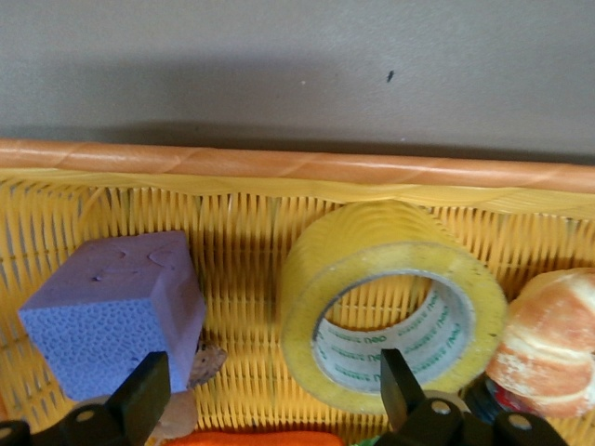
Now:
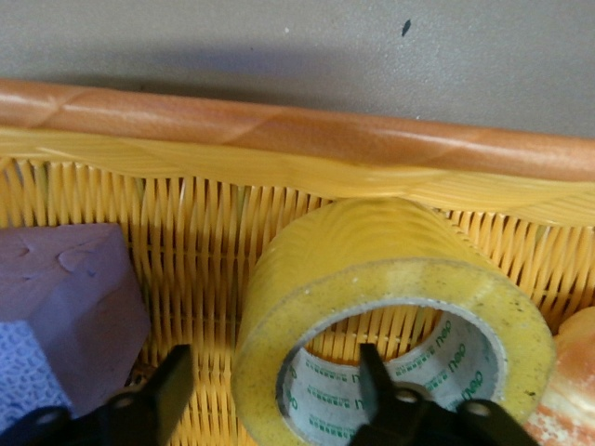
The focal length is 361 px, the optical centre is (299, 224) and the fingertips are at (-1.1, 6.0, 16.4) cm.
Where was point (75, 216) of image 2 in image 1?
[149, 226]
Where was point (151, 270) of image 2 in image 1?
[205, 265]
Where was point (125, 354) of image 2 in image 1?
[194, 328]
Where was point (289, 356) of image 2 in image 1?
[320, 316]
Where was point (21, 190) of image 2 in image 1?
[110, 210]
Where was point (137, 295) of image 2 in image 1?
[196, 285]
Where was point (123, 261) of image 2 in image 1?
[188, 259]
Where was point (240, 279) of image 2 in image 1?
[274, 268]
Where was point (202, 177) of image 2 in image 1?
[245, 193]
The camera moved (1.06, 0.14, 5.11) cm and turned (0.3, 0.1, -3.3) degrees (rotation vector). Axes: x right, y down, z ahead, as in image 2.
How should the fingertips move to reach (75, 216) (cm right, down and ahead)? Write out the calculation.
Match in image 1: (149, 226)
Lens distortion: small
Corrected for the turn = (149, 226) rotated by (-0.3, -0.1, 3.3) degrees = (148, 219)
Shift in x = 148 - 75 = 73 px
Pixels from centre = 148 - 299 = -151 px
Depth = (focal length * move right - pixels from centre * move ahead) / shift = (361 * 1.06 - (-151) * 5.11) / 73 = (382.66 - (-771.61)) / 73 = 1154.27 / 73 = 15.8 cm
Right of the camera = (x - centre x) * depth / focal length = (75 - 299) * 15.8 / 361 = -9.8 cm
Down from the camera = (y - centre y) * depth / focal length = (216 - 224) * 15.8 / 361 = -0.4 cm
From the fingertips = (right, down, depth) - fingertips = (-9.8, -0.4, 15.8) - (-1.1, 6.0, 16.4) = (-8.7, -6.4, -0.6) cm
Between the fingers? no
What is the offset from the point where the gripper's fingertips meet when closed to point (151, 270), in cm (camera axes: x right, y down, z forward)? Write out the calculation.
Match in image 1: (205, 265)
Lens distortion: small
Corrected for the turn = (205, 265) rotated by (-0.3, -0.1, 3.3) degrees = (202, 261)
Shift in x = 202 - 151 = 51 px
Pixels from centre = 202 - 299 = -97 px
Depth = (focal length * move right - pixels from centre * move ahead) / shift = (361 * 1.06 - (-97) * 5.11) / 51 = (382.66 - (-495.67)) / 51 = 878.33 / 51 = 17.2 cm
Right of the camera = (x - centre x) * depth / focal length = (151 - 299) * 17.2 / 361 = -7.1 cm
Down from the camera = (y - centre y) * depth / focal length = (270 - 224) * 17.2 / 361 = 2.2 cm
From the fingertips = (right, down, depth) - fingertips = (-7.1, 2.2, 17.2) - (-1.1, 6.0, 16.4) = (-6.0, -3.8, 0.8) cm
Between the fingers? no
